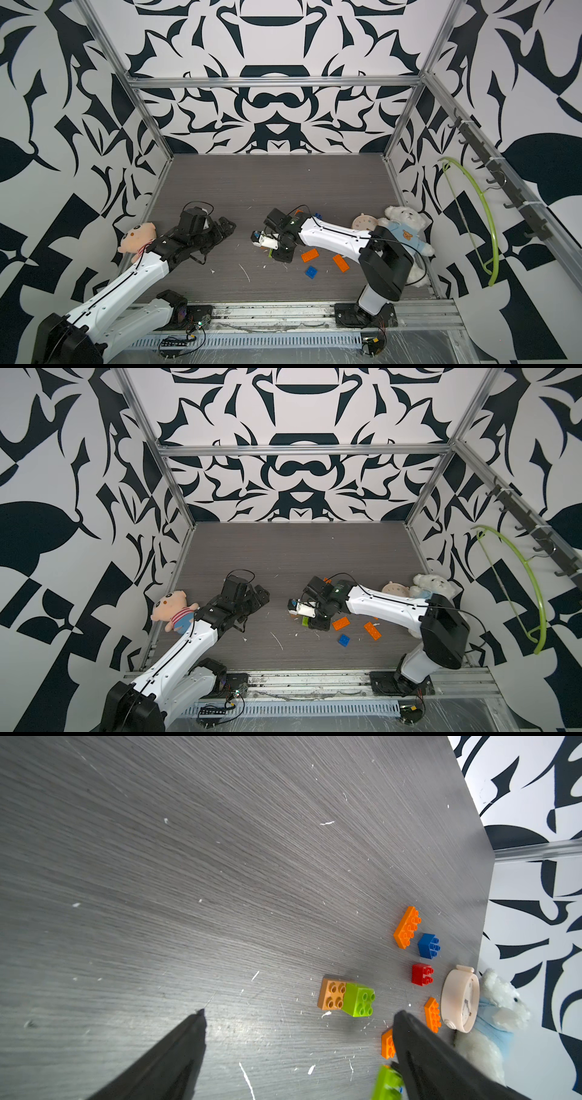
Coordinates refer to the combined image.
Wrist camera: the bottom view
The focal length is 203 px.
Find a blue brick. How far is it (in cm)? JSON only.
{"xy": [429, 946], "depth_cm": 36.6}
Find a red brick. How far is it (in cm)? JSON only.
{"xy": [422, 974], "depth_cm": 35.7}
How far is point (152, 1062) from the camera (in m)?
0.067
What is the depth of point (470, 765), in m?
0.497
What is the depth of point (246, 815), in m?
0.181
